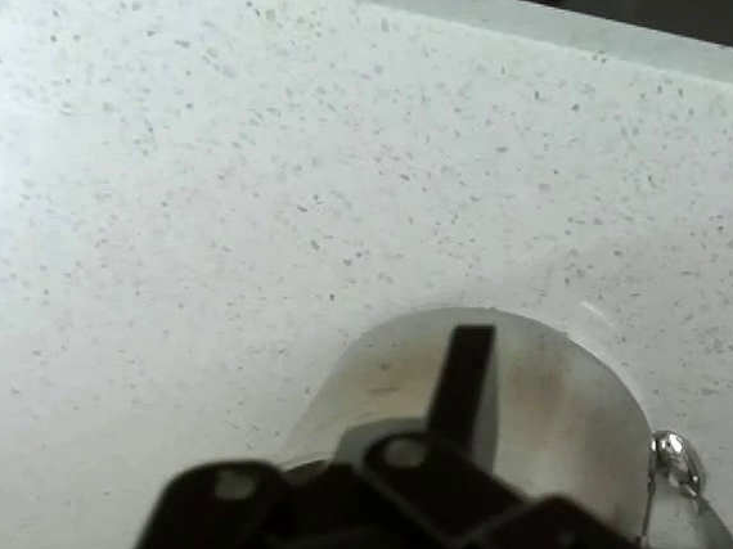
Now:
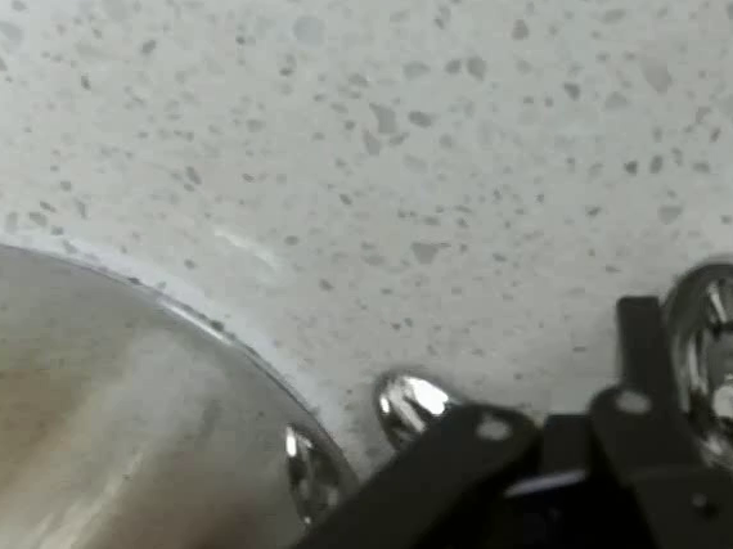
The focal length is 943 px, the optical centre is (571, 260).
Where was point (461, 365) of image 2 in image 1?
[697, 436]
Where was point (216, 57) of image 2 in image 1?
[661, 306]
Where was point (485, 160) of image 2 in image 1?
out of view
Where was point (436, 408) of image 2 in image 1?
[679, 451]
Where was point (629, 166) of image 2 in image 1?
out of view
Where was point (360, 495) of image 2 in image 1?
on the gripper
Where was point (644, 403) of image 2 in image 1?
on the gripper
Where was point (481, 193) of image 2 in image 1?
out of view
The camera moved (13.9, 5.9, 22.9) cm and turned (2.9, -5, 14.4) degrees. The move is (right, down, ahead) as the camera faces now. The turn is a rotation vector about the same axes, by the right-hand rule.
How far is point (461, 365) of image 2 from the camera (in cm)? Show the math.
In image 1: (697, 436)
Lens distortion: small
Without the rotation = (697, 436) rotated by (-2.9, 5, -14.4) degrees = (830, 440)
Disparity in x = 830 - 461 = 369 px
Pixels from centre = 830 - 571 = 259 px
Depth = (focal length * move right - pixels from centre * move ahead) / disparity = (943 * 13.9 - 259 * 22.9) / 369 = (13107.7 - 5931.1) / 369 = 7176.6 / 369 = 19.4 cm
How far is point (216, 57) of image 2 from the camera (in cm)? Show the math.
In image 1: (661, 306)
Lens distortion: small
Without the rotation = (661, 306) rotated by (-2.9, 5, -14.4) degrees = (759, 320)
Disparity in x = 759 - 216 = 543 px
Pixels from centre = 759 - 571 = 188 px
Depth = (focal length * move right - pixels from centre * move ahead) / disparity = (943 * 13.9 - 188 * 22.9) / 543 = (13107.7 - 4305.2) / 543 = 8802.5 / 543 = 16.2 cm
